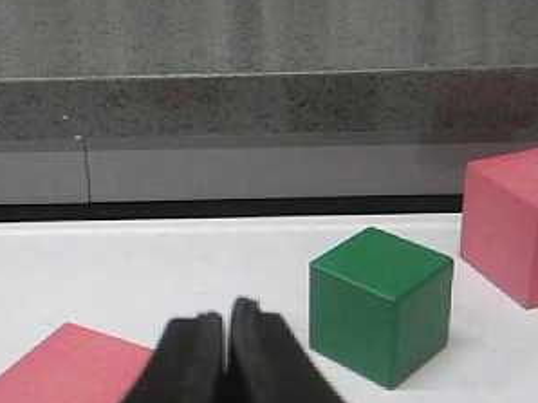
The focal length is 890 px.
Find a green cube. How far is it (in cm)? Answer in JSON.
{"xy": [380, 288], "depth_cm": 39.3}
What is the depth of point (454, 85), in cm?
51.9
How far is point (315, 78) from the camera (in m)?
0.518
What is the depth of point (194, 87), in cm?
52.2
